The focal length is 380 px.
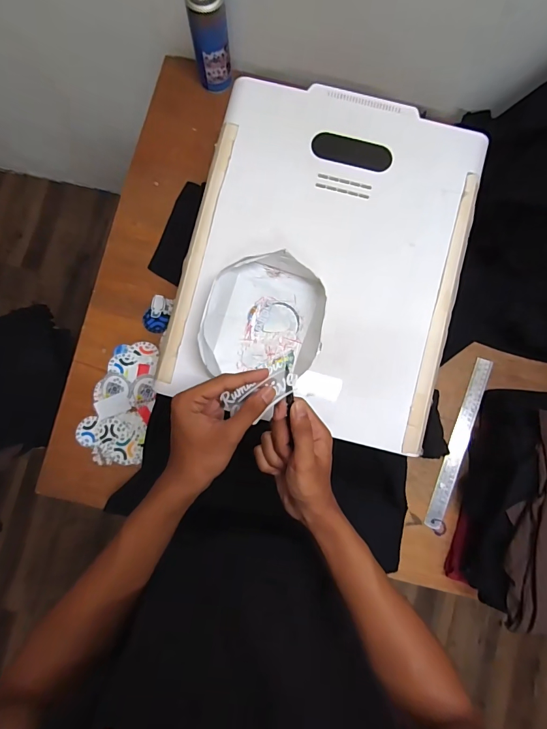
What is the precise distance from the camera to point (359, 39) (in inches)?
28.46

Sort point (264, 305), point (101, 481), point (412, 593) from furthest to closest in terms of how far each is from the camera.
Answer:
1. point (412, 593)
2. point (101, 481)
3. point (264, 305)

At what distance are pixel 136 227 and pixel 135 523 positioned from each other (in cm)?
57.0

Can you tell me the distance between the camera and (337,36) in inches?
28.69

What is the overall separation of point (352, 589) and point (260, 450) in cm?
17.1

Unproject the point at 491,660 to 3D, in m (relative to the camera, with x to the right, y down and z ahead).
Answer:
(0.793, 1.080, 1.377)

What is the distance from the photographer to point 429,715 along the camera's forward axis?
339 mm

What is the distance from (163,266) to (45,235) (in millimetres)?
1142

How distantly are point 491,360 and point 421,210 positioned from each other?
32.3 centimetres

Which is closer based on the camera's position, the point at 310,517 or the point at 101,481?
the point at 310,517

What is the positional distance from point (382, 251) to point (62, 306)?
4.590ft

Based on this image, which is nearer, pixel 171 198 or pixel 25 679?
pixel 25 679

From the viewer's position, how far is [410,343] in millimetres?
552

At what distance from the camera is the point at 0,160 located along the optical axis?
1.602 meters

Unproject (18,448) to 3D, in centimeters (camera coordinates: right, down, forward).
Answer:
(-60.3, 19.9, 89.5)

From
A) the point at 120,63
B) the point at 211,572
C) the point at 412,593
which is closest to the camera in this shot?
the point at 211,572

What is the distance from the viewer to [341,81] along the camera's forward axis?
77.8 centimetres

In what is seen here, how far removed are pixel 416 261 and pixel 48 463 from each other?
2.313ft

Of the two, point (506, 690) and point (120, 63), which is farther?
point (120, 63)

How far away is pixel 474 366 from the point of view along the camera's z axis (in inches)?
28.15

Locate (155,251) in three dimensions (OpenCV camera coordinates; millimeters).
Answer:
(-227, -217, 725)

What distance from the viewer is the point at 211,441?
373 millimetres

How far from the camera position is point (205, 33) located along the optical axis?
0.666 meters
